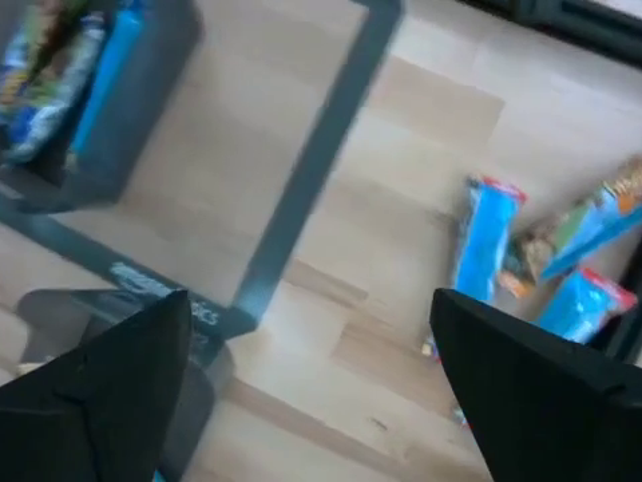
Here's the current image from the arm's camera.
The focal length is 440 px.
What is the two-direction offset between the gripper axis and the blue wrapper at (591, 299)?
right: 18.4 cm / down: 7.6 cm
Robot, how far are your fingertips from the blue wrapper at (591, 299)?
24.7 cm
